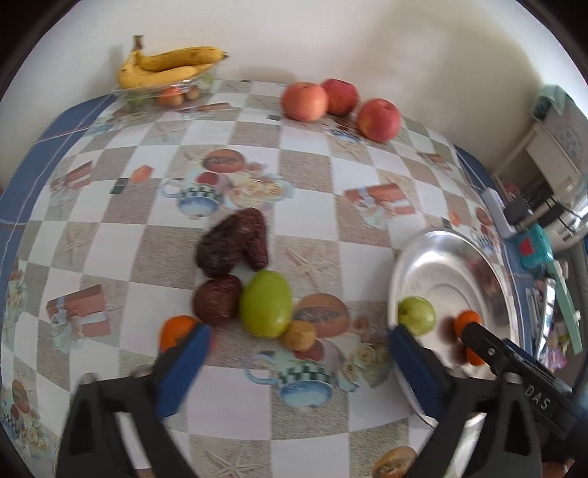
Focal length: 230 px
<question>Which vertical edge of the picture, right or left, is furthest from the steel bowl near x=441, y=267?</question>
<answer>Left</answer>
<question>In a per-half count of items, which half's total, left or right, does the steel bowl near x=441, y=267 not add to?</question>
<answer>Left</answer>
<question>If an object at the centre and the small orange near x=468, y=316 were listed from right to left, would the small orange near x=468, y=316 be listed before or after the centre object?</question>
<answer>Before</answer>
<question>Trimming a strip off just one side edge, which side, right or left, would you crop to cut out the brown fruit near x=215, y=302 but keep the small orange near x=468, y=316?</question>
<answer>Left</answer>
